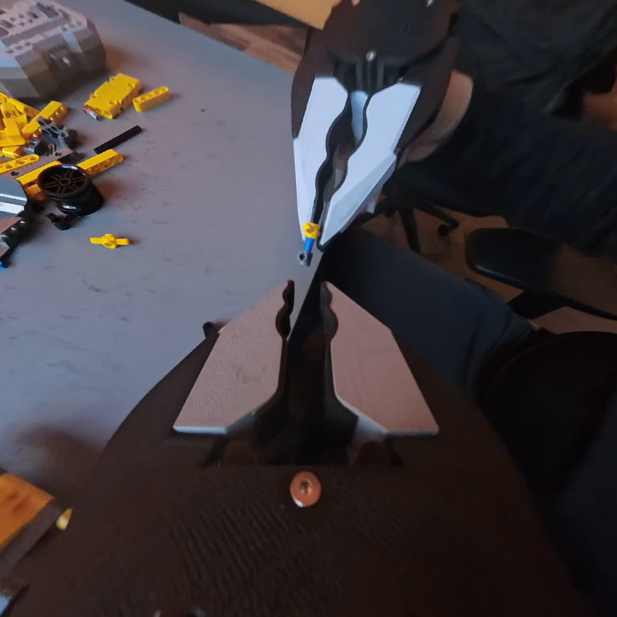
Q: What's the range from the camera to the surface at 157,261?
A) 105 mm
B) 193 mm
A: B
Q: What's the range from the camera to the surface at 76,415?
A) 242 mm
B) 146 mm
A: B
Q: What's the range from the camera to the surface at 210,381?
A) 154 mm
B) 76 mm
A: B
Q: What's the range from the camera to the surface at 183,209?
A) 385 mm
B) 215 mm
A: B
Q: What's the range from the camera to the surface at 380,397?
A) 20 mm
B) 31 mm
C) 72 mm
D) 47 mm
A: C
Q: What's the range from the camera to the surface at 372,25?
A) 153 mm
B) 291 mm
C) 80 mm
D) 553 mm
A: A
